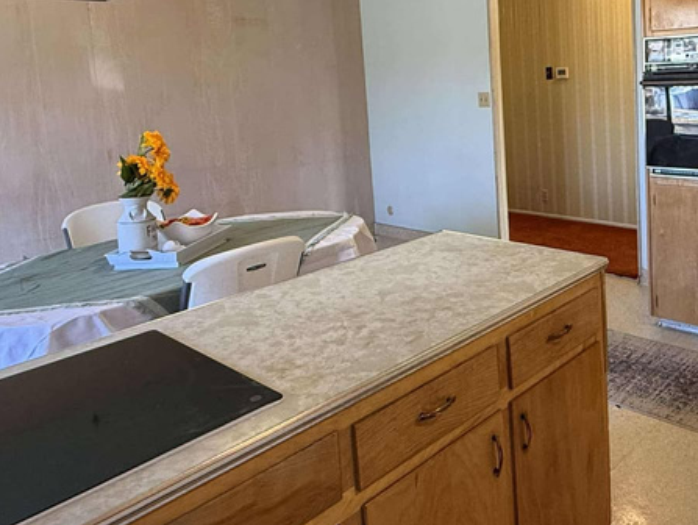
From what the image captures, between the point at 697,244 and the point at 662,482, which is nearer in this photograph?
the point at 662,482

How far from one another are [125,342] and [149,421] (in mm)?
419

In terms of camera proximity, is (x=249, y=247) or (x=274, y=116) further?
(x=274, y=116)

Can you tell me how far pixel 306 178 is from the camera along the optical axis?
17.3 feet

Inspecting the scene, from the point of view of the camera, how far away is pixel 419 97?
4.89 m

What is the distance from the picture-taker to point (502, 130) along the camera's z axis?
4.38 meters

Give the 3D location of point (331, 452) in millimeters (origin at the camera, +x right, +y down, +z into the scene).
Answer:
(-6, 295, 1156)

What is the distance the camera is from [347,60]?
17.2 feet

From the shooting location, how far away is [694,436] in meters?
2.25

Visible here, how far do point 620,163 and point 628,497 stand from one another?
3554mm

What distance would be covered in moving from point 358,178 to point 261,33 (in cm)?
144

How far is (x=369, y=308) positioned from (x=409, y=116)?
12.4 ft

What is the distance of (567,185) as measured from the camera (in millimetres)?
5513

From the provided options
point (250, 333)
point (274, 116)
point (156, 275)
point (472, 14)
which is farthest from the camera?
point (274, 116)

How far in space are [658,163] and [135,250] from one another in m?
2.26

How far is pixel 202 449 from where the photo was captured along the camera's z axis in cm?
106

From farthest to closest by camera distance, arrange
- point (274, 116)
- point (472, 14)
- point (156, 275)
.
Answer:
point (274, 116) → point (472, 14) → point (156, 275)

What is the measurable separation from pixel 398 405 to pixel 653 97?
2.22 m

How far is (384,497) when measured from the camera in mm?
1246

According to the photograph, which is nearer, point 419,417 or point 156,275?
point 419,417

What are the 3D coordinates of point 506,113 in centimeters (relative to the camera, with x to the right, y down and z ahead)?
(157, -149, 598)

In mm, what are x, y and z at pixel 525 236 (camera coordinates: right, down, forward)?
(1527, -224, 5270)

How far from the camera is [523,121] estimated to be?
227 inches
